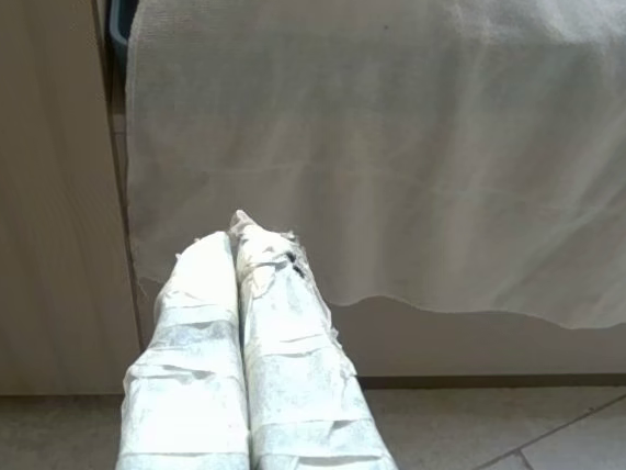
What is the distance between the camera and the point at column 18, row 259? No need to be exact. Roughly 46 cm.
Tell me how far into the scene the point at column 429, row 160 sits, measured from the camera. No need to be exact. 44 cm.
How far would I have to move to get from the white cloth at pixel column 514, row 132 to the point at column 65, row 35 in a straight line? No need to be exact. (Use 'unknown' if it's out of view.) Close to 26 cm.
